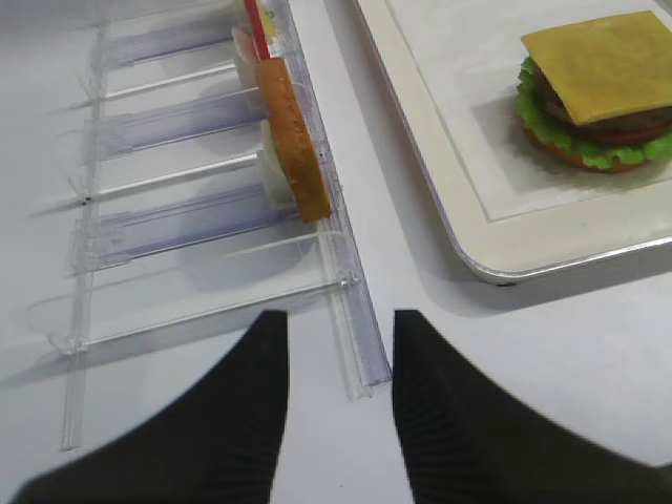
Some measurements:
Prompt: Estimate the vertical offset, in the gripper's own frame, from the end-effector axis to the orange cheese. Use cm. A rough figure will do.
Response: Up 5 centimeters

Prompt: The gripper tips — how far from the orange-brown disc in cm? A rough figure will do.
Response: 16 centimeters

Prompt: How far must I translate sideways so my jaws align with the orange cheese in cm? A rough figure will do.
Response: Right 17 centimeters

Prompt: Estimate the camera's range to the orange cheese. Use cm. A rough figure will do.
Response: 32 centimeters

